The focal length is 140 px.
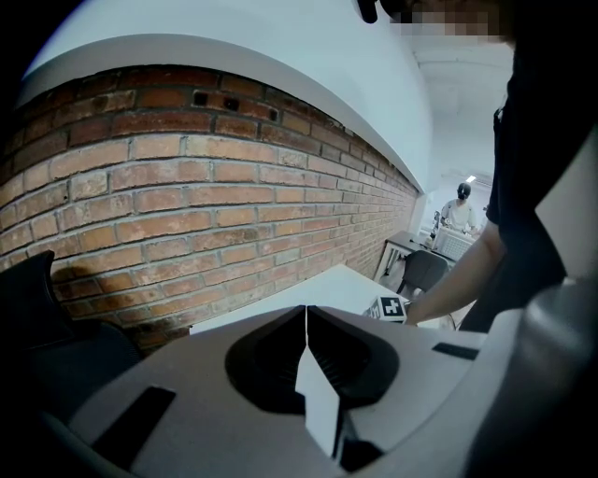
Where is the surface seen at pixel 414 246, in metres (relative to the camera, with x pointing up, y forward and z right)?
(-0.080, 1.264, 1.223)

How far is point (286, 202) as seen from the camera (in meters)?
0.457

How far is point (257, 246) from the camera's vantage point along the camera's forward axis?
0.443 m

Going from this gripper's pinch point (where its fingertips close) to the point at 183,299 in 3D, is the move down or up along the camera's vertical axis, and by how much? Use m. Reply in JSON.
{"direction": "down", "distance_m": 0.125}

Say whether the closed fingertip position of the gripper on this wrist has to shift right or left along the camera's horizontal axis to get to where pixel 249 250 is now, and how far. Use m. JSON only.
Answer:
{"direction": "left", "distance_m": 0.169}

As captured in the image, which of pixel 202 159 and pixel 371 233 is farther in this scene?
pixel 371 233

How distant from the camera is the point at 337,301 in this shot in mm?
569

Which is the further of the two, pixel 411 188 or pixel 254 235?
pixel 411 188

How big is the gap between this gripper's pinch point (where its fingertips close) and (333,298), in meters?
0.533

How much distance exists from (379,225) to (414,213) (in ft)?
6.418

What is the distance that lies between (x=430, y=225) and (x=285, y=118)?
4.247m

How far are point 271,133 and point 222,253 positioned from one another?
1.225ft

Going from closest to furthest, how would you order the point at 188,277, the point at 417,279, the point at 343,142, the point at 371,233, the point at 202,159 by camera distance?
the point at 202,159, the point at 188,277, the point at 343,142, the point at 371,233, the point at 417,279

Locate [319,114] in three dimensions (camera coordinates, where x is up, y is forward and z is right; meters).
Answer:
(0.447, 0.401, 0.068)

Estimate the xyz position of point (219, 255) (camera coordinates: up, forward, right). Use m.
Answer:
(-0.046, 0.370, -0.232)

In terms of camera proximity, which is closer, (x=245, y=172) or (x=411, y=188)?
(x=245, y=172)

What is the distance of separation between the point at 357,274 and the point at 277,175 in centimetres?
66.2

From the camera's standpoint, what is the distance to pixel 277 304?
51.9 cm

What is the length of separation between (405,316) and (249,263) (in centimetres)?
45.4

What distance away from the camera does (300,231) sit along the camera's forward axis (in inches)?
21.39

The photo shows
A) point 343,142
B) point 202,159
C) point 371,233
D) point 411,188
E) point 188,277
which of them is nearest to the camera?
point 202,159

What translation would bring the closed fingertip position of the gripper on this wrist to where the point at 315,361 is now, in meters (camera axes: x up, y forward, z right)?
(-0.289, 0.209, 0.035)

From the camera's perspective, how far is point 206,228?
0.324 metres

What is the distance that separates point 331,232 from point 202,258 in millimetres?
548

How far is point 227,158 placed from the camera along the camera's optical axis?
0.299m

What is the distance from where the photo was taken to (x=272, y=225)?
0.455 meters

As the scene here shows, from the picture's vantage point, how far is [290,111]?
341 mm
